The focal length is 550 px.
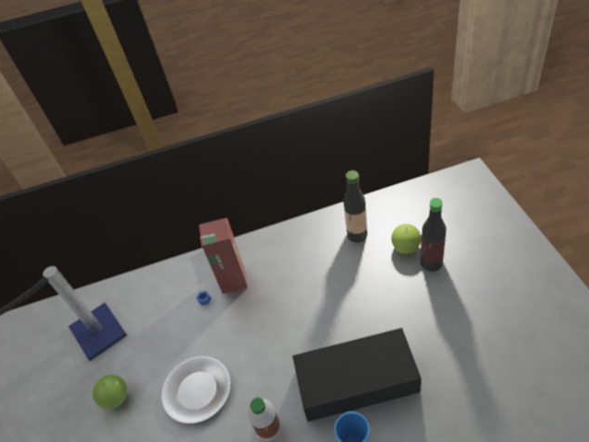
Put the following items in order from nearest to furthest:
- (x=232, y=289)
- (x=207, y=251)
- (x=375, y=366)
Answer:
(x=375, y=366) < (x=207, y=251) < (x=232, y=289)

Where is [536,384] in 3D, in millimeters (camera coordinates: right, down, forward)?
(526, 356, 1175)

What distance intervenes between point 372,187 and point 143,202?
0.852m

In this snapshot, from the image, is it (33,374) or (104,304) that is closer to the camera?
(33,374)

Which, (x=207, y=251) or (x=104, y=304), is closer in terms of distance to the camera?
(x=207, y=251)

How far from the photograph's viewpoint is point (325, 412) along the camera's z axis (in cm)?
117.5

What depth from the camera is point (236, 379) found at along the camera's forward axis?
4.222ft

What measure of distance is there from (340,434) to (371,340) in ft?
0.698

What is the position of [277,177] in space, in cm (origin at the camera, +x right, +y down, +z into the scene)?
(-6.0, -15.4, 192.6)

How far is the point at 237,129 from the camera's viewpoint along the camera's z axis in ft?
5.689

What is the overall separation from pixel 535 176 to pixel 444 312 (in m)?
1.520

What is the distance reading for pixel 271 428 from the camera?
114.5 cm

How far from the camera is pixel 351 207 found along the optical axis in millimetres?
1401

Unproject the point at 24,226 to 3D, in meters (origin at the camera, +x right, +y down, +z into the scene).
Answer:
(-0.853, 0.019, 1.759)

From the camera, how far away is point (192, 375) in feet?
4.288

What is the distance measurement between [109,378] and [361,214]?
0.723 metres

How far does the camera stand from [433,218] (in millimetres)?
1277

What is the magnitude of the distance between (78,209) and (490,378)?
51.97 inches

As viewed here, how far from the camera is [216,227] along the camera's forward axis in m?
1.332

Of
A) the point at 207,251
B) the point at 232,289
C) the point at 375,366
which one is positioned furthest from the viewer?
the point at 232,289

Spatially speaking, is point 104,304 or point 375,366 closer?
point 375,366

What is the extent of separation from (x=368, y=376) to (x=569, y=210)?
1.667 meters

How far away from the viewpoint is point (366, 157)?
6.513 feet
